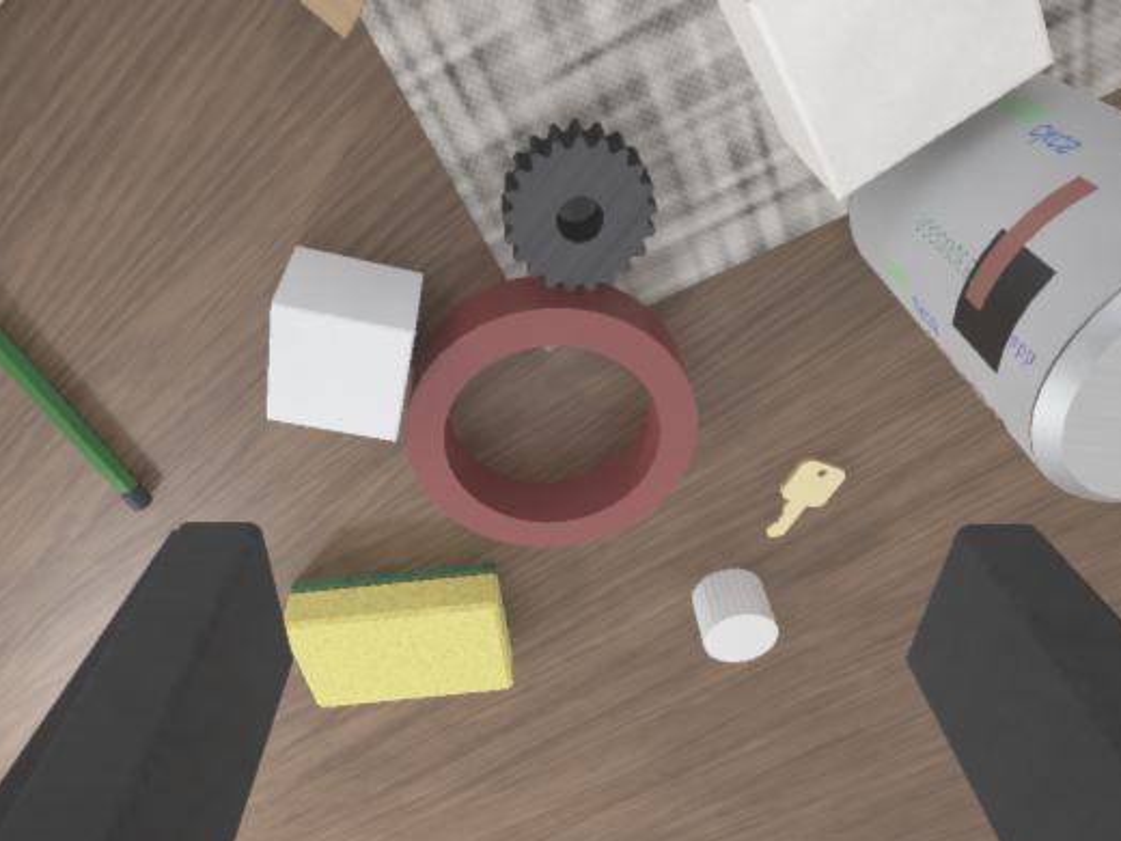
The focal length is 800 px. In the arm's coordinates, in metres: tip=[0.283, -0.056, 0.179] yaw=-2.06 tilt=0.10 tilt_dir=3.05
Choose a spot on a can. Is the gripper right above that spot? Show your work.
Can: pixel (1074, 285)
Where the gripper would land: (543, 166)
Offset right in the image: about 0.099 m
Offset up in the image: about 0.007 m (measured in the arm's xy plane; from this camera angle, the point appears below the landing spot)
Image right, in the arm's axes = (cos(yaw), sin(yaw)) = (cos(-2.06), sin(-2.06)) = (-0.470, -0.883)
Image up, in the arm's axes = (-sin(yaw), cos(yaw)) = (0.883, -0.470)
Move = offset right * image right + offset up * image up = 0.099 * (-0.470, -0.883) + 0.007 * (0.883, -0.470) = (-0.040, -0.091) m
Target = tip + move = (0.283, -0.056) + (-0.040, -0.091) = (0.243, -0.147) m
Length of the move = sqrt((-0.040)^2 + (-0.091)^2) = 0.099 m
Lined up (within 0.02 m)? 0.099 >= 0.02, so no
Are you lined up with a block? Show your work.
Block: pixel (882, 72)
Where the gripper would land: (543, 166)
Offset right in the image: about 0.075 m
Offset up in the image: about 0.032 m
Image right, in the arm's axes = (cos(yaw), sin(yaw)) = (cos(-2.06), sin(-2.06)) = (-0.470, -0.883)
Image up, in the arm's axes = (-sin(yaw), cos(yaw)) = (0.883, -0.470)
Move = offset right * image right + offset up * image up = 0.075 * (-0.470, -0.883) + 0.032 * (0.883, -0.470) = (-0.007, -0.081) m
Target = tip + move = (0.283, -0.056) + (-0.007, -0.081) = (0.276, -0.137) m
Length of the move = sqrt((-0.007)^2 + (-0.081)^2) = 0.081 m
Lined up (within 0.02 m)? 0.081 >= 0.02, so no
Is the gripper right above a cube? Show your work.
Cube: pixel (341, 343)
Where the gripper would land: (543, 166)
Offset right in the image: about -0.059 m
Offset up in the image: about -0.042 m
Image right, in the arm's axes = (cos(yaw), sin(yaw)) = (cos(-2.06), sin(-2.06)) = (-0.470, -0.883)
Image up, in the arm's axes = (-sin(yaw), cos(yaw)) = (0.883, -0.470)
Move = offset right * image right + offset up * image up = -0.059 * (-0.470, -0.883) + (-0.042) * (0.883, -0.470) = (-0.009, 0.072) m
Target = tip + move = (0.283, -0.056) + (-0.009, 0.072) = (0.274, 0.016) m
Length of the move = sqrt((-0.009)^2 + 0.072^2) = 0.073 m
Lined up (within 0.02 m)? 0.073 >= 0.02, so no
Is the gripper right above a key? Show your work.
Key: pixel (805, 490)
Where the gripper would land: (543, 166)
Offset right in the image: about 0.111 m
Offset up in the image: about -0.134 m
Image right, in the arm's axes = (cos(yaw), sin(yaw)) = (cos(-2.06), sin(-2.06)) = (-0.470, -0.883)
Image up, in the arm's axes = (-sin(yaw), cos(yaw)) = (0.883, -0.470)
Move = offset right * image right + offset up * image up = 0.111 * (-0.470, -0.883) + (-0.134) * (0.883, -0.470) = (-0.170, -0.035) m
Target = tip + move = (0.283, -0.056) + (-0.170, -0.035) = (0.113, -0.091) m
Length of the move = sqrt((-0.170)^2 + (-0.035)^2) = 0.174 m
Lined up (within 0.02 m)? 0.174 >= 0.02, so no
